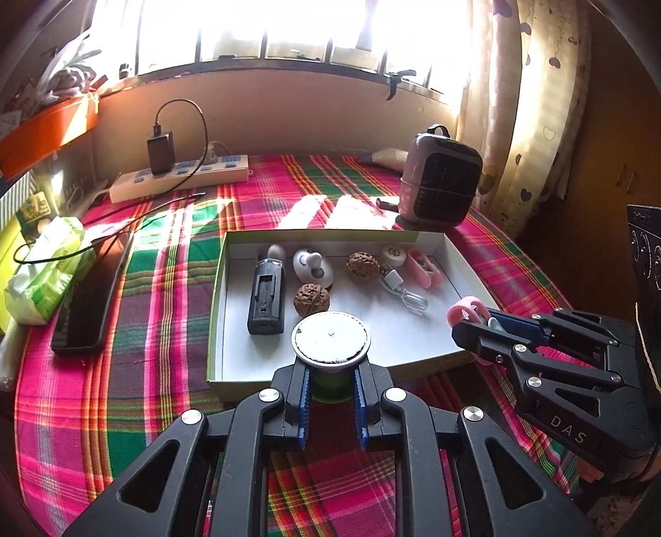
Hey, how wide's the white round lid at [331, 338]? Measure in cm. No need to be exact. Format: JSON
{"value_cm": 3}
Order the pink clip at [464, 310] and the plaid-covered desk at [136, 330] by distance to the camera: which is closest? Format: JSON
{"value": "pink clip"}
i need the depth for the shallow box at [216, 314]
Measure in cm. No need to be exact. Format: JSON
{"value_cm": 16}
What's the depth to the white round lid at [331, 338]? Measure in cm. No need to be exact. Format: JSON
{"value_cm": 10}
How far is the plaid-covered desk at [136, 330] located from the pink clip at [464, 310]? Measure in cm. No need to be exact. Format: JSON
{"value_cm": 25}
